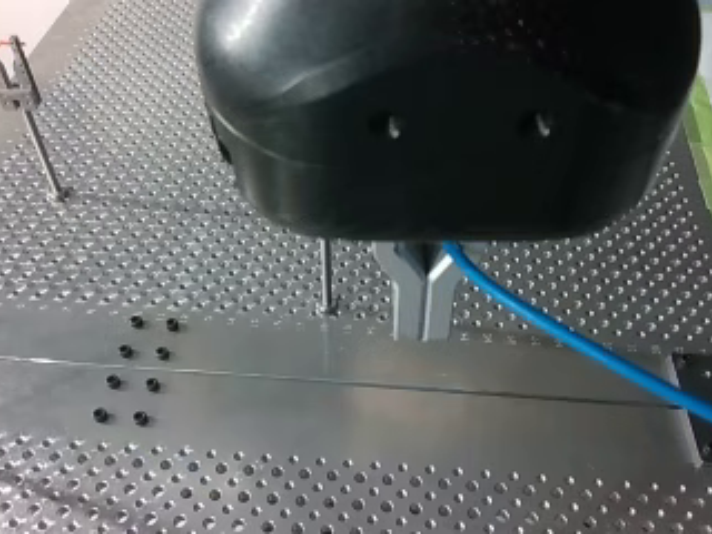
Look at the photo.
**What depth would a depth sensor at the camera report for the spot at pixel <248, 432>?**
50.9 cm.

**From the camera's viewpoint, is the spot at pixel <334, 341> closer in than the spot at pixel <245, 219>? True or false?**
True.

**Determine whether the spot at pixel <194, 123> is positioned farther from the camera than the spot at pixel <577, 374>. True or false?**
True.

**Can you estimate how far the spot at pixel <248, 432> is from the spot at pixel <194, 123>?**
40.4 cm.

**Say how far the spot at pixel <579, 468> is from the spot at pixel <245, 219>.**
37.8 cm.

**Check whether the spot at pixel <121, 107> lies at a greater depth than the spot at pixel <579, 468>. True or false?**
True.

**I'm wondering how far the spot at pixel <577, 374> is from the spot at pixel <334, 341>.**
20.1 cm.

